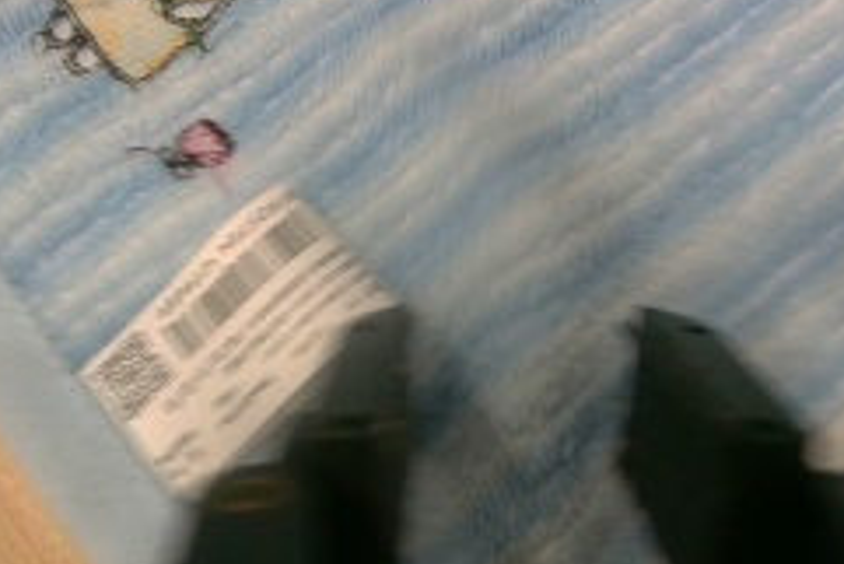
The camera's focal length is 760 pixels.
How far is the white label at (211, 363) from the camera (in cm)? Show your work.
Real span ≈ 4.3 cm
Endpoints: (133, 442), (336, 239)
Span in pixels = √((336 - 133)² + (442 - 239)²) = 287 px
Distance = focal length · real span / span in pixels = 760 · 4.3 / 287 = 11.4 cm
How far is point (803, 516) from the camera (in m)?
0.07
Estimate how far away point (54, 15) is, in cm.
13.1
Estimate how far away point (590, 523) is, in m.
0.11
